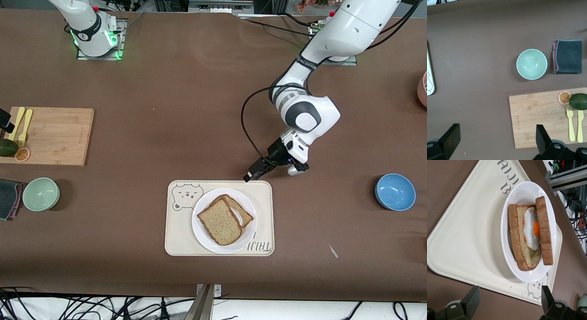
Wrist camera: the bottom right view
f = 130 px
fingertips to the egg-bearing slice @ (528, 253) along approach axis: 11.2 centimeters
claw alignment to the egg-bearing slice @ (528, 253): right 3.0 centimeters; up 2.6 centimeters
